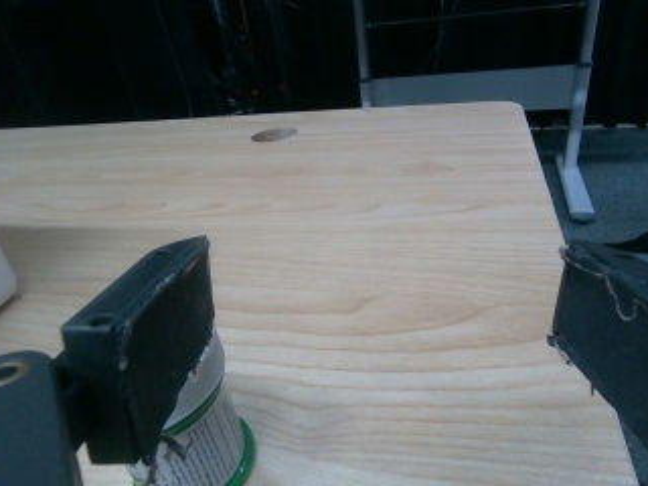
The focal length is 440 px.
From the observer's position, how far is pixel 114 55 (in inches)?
74.46

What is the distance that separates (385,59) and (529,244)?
1735mm

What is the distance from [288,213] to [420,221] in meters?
0.090

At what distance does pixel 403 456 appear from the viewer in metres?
0.141

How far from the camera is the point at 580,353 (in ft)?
0.286

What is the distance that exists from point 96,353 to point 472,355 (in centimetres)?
14.5

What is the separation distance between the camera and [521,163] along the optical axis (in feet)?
1.065

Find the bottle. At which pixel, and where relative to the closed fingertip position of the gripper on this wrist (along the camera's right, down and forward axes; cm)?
(205, 426), offset (-4.7, 4.6, 1.4)

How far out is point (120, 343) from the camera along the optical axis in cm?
6.5

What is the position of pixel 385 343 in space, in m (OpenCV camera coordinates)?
(0.026, 0.042, 0.186)

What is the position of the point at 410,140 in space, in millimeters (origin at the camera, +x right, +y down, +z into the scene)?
(79, -94, 400)

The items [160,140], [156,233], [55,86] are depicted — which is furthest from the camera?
[55,86]

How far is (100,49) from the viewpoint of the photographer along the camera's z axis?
188.6 centimetres

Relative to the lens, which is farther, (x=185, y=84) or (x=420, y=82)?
(x=185, y=84)

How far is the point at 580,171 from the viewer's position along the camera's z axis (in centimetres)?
171.7

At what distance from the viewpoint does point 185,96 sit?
6.370ft

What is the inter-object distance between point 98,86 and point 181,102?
13.56 inches

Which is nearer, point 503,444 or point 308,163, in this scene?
point 503,444
